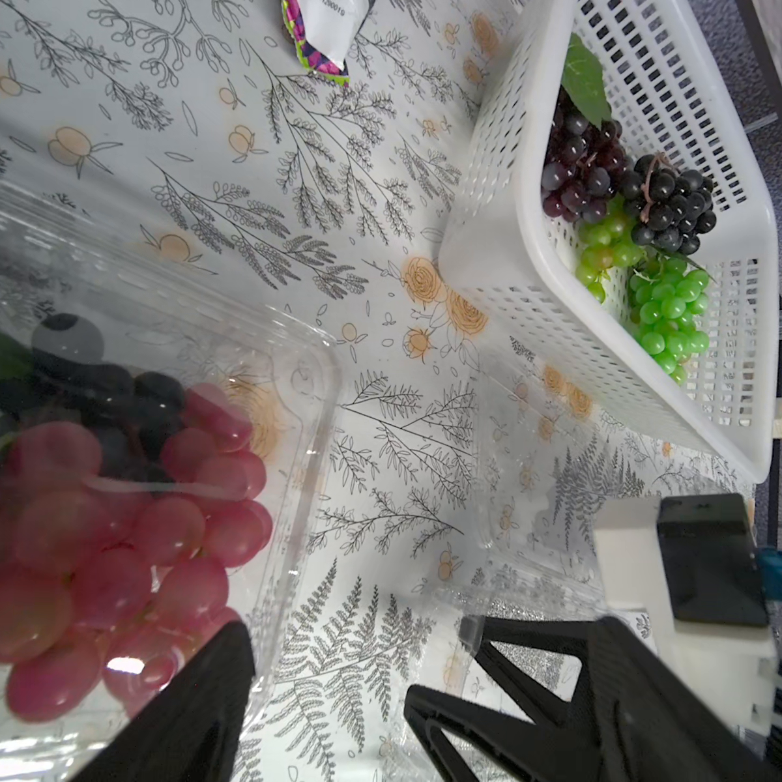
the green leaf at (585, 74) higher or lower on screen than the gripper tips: higher
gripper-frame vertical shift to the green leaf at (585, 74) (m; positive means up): 0.132
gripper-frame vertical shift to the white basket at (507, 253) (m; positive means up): 0.047
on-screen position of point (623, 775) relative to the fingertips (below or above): below
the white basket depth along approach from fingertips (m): 0.151
